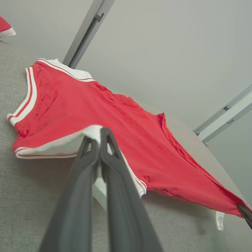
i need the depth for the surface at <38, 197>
roughly 18.3 centimetres
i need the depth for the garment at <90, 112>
roughly 33.0 centimetres
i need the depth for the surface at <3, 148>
roughly 18.7 centimetres
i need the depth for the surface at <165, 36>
roughly 77.7 centimetres
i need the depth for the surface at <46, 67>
roughly 36.0 centimetres
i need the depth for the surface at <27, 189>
roughly 17.9 centimetres
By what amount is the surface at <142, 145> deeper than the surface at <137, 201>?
roughly 29.8 centimetres
